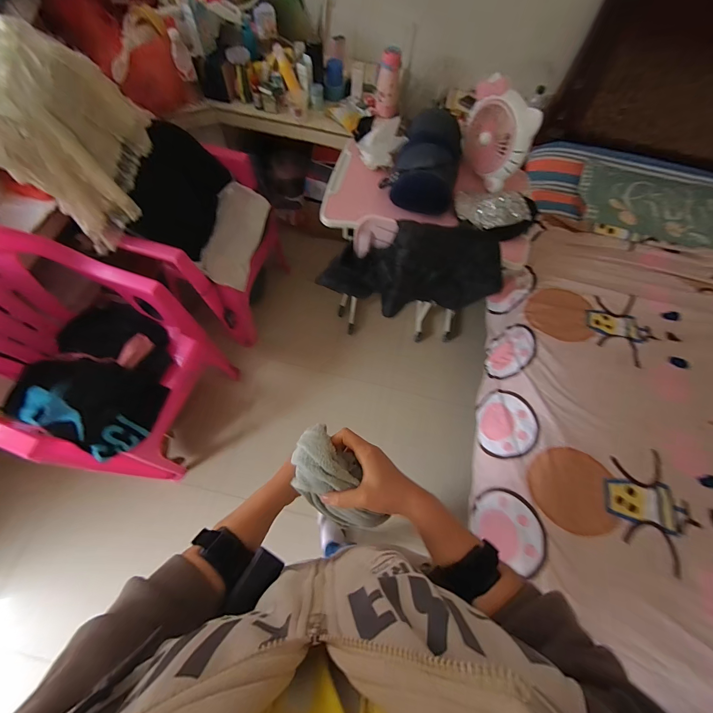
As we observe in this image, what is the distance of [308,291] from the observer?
5.213 feet

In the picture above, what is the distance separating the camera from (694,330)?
1159 millimetres

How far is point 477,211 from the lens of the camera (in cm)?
101.6

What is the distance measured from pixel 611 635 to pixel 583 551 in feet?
0.589

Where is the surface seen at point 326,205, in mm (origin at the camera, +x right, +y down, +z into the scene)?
(-95, -484, 1041)

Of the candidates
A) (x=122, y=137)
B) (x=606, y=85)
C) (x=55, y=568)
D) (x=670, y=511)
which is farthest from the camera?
(x=55, y=568)

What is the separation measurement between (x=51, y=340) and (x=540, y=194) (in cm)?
185.3

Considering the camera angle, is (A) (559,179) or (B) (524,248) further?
(A) (559,179)

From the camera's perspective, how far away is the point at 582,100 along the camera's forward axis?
127.7 centimetres

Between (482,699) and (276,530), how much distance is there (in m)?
1.136

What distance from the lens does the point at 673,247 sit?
1236 mm

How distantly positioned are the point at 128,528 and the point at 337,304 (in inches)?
56.48

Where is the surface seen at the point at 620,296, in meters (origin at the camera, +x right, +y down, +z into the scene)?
(0.955, -0.216, 1.177)

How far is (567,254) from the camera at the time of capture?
50.04 inches

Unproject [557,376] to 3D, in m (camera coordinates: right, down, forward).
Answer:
(0.629, 0.064, 1.017)

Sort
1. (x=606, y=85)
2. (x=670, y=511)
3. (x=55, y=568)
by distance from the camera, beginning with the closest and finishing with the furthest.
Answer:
(x=670, y=511)
(x=606, y=85)
(x=55, y=568)

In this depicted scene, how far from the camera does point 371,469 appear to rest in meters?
0.406

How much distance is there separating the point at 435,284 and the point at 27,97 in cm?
110.2

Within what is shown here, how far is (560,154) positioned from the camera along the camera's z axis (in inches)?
54.24

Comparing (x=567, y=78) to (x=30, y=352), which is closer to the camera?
(x=30, y=352)

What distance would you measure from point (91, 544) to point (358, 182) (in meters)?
1.854

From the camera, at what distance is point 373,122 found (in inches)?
43.55

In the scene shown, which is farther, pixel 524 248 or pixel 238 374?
pixel 238 374
